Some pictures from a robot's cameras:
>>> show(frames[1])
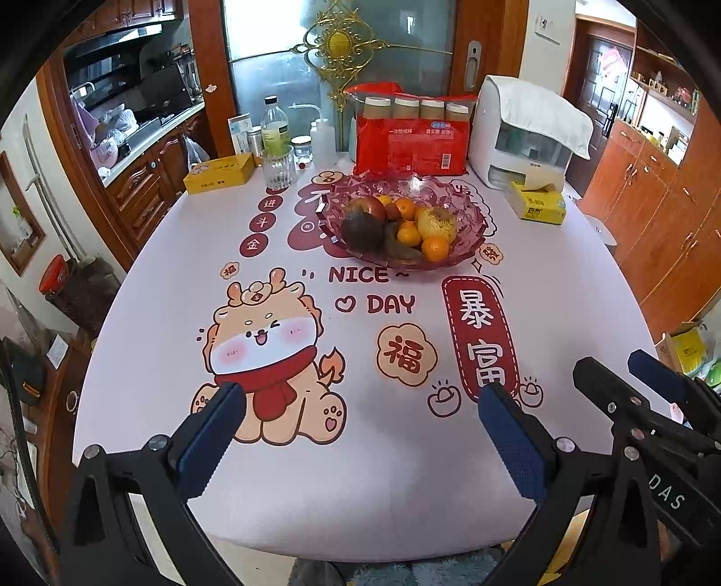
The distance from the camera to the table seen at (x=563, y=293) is 41 cm.
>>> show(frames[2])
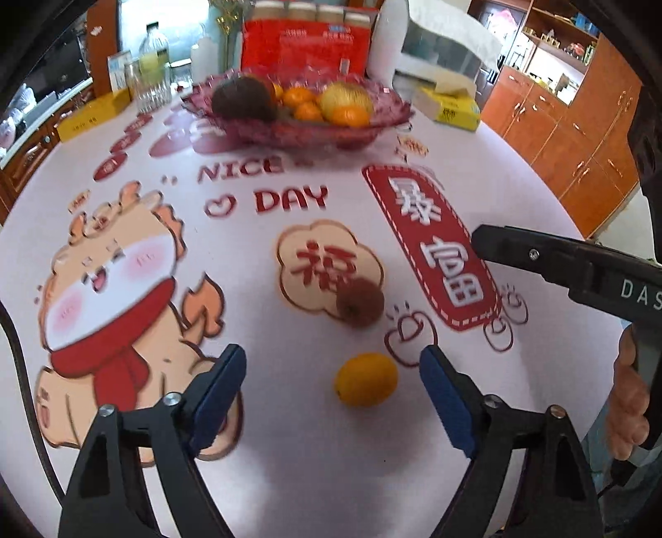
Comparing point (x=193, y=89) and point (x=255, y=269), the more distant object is point (x=193, y=89).
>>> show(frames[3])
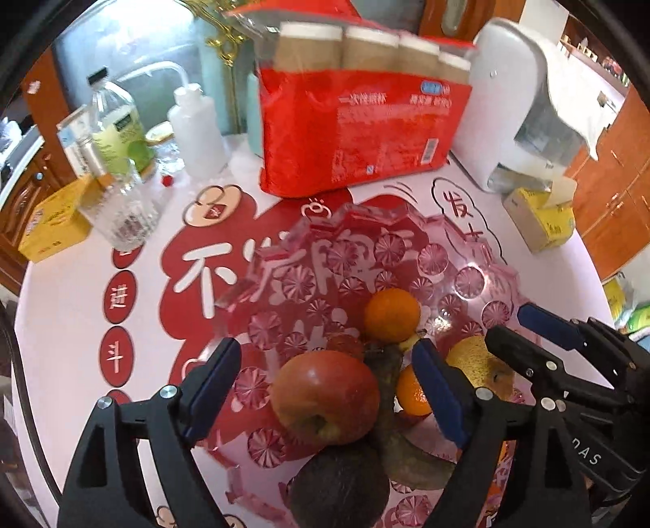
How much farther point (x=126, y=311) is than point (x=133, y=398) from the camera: 4 cm.
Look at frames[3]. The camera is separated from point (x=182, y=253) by 24 cm.
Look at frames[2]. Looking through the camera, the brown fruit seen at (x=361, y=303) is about 15 cm away.
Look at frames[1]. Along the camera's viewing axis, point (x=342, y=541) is 22 cm out.
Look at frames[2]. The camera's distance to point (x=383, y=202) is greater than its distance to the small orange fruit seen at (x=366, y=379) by 12 cm.
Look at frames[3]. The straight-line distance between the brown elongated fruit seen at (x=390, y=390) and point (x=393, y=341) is 4 cm.
